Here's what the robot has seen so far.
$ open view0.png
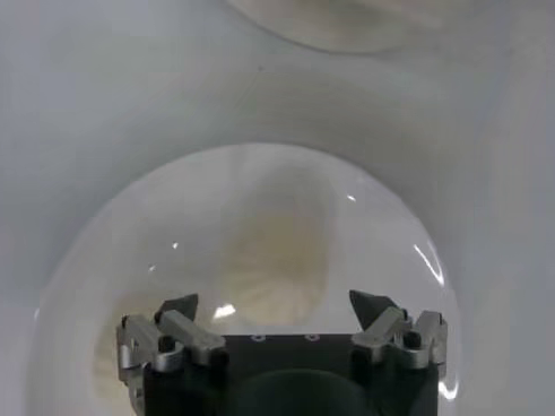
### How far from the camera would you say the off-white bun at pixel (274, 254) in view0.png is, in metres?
0.274

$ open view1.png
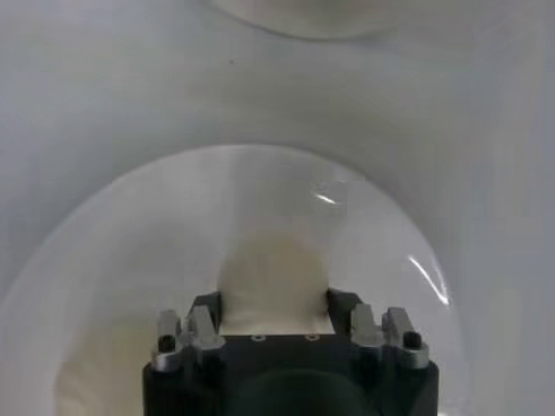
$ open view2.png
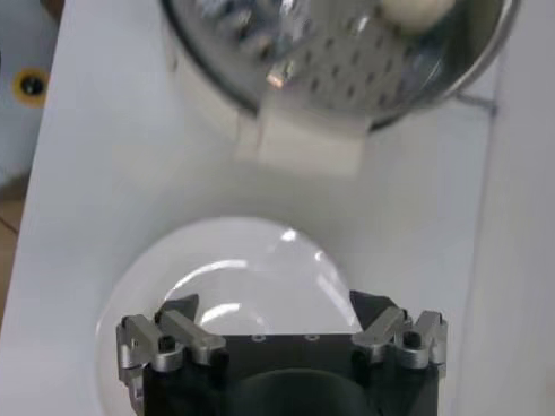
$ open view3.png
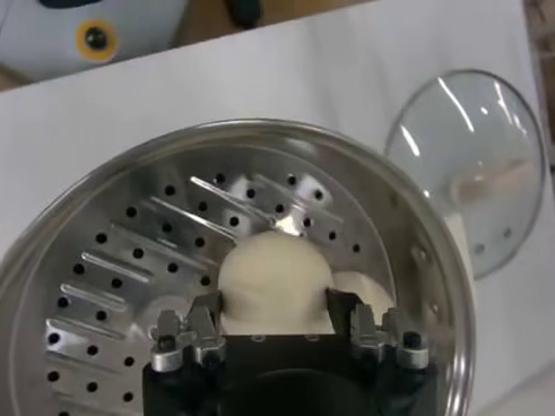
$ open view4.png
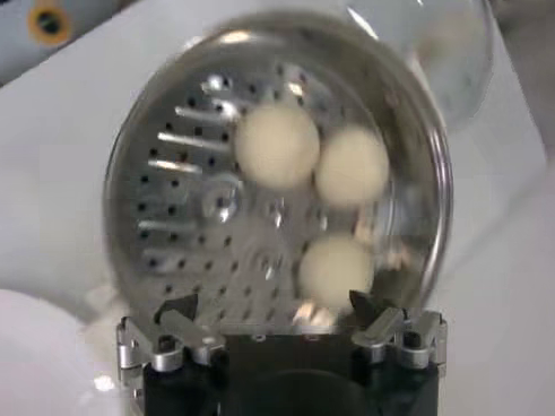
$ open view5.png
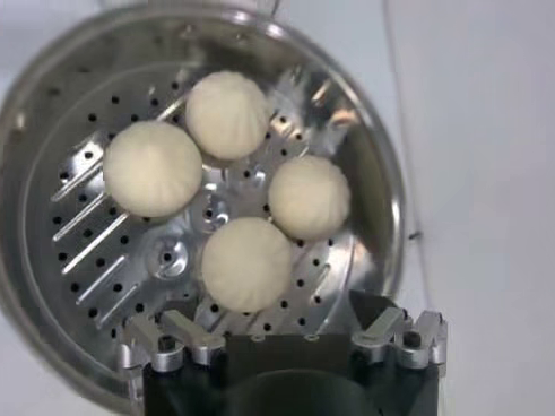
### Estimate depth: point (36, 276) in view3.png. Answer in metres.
0.211

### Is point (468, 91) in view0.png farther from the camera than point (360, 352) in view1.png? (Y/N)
Y.

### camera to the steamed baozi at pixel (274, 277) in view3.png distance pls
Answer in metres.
0.223

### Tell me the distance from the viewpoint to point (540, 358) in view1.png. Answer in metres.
0.320

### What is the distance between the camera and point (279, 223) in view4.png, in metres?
0.357

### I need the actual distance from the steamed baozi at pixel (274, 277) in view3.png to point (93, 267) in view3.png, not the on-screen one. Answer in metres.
0.114

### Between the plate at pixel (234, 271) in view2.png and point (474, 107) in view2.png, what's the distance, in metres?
0.416

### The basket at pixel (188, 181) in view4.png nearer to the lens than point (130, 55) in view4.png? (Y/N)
Y.

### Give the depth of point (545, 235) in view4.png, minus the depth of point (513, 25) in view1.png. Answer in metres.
0.304

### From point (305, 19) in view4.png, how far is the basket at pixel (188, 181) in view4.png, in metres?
0.156

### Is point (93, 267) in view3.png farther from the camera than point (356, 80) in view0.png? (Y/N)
N.

